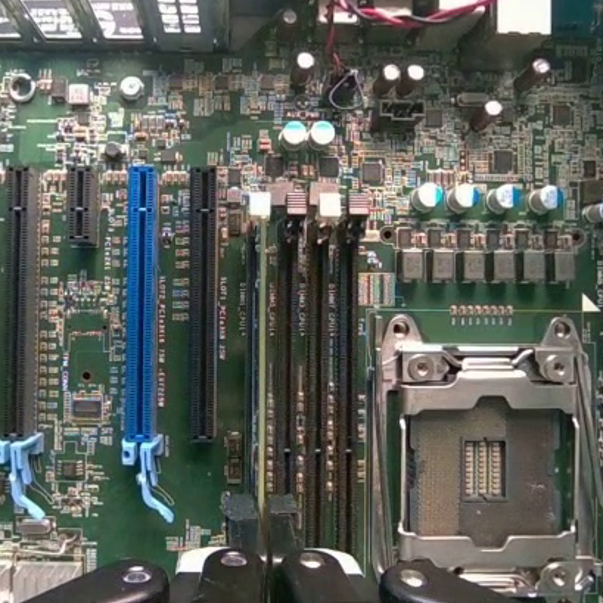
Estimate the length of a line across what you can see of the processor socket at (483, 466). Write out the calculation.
Physical size ≈ 7.2 cm
Edges: (372, 465), (578, 467)
Size in the image = √((578 − 372)² + (467 − 465)²) = 206 px
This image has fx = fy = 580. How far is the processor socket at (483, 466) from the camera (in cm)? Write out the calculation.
Depth = focal length × physical size ÷ size in the image = 580 × 7.2 ÷ 206 = 20.3 cm
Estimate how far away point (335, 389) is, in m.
0.199
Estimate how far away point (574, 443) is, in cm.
19.8
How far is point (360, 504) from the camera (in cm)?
19.8
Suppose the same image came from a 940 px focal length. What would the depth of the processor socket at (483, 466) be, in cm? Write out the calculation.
Depth = focal length × physical size ÷ size in the image = 940 × 7.2 ÷ 206 = 32.9 cm
